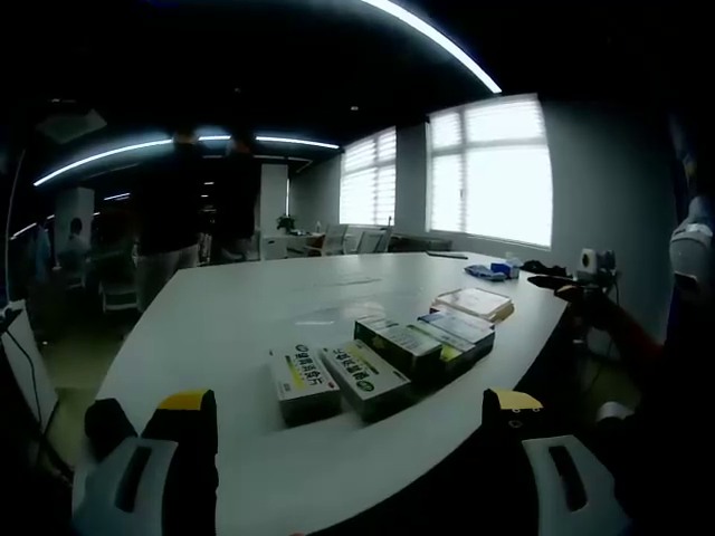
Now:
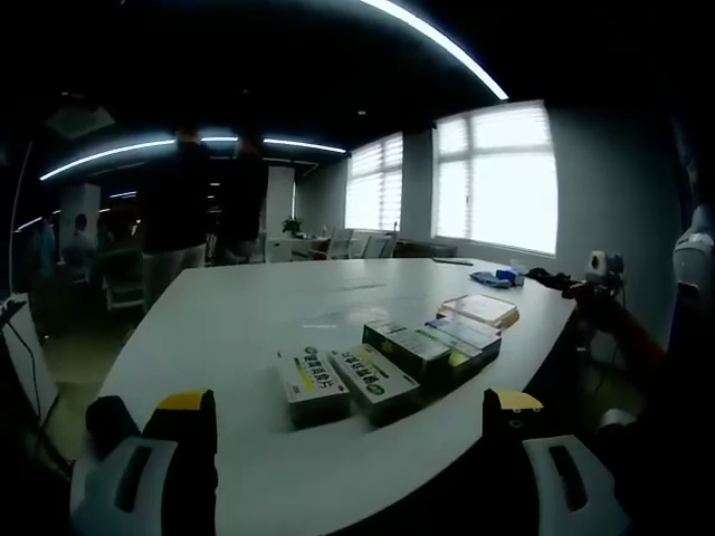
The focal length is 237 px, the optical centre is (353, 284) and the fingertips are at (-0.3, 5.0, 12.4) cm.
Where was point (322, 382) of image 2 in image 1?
[312, 379]
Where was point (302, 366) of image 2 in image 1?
[293, 364]
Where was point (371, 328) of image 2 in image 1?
[362, 324]
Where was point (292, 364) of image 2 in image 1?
[283, 362]
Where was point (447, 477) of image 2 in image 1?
[440, 473]
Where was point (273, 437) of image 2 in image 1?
[265, 435]
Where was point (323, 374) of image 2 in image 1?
[313, 371]
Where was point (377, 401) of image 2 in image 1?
[367, 397]
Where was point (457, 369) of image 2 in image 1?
[450, 363]
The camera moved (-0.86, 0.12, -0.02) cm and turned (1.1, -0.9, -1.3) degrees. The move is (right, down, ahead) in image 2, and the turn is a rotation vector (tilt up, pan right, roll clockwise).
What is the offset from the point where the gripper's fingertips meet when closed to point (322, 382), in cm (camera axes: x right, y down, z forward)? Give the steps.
Same point in image 1: (312, 379)
Lens distortion: small
Without the rotation = (312, 379) rotated by (-1.1, 0.9, 1.3) degrees = (313, 383)
Shift in x = 313 - 322 = -9 px, too small to triangulate
Depth ≈ 24.1 cm
Right of the camera ≈ -3.5 cm
Down from the camera ≈ 10.7 cm
Offset = (right, down, depth) - fingertips = (-3.5, 10.7, 24.1) - (-0.3, 5.0, 12.4) = (-3.2, 5.7, 11.7) cm
Between the fingers? no
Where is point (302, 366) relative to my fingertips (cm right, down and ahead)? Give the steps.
Same point in image 1: (293, 364)
Lens distortion: small
Without the rotation = (293, 364) rotated by (-1.1, 0.9, 1.3) degrees = (295, 367)
Shift in x = 295 - 302 = -7 px, too small to triangulate
Depth ≈ 26.9 cm
Right of the camera ≈ -6.2 cm
Down from the camera ≈ 10.0 cm
Offset = (right, down, depth) - fingertips = (-6.2, 10.0, 26.9) - (-0.3, 5.0, 12.4) = (-5.9, 5.0, 14.5) cm
Between the fingers? no
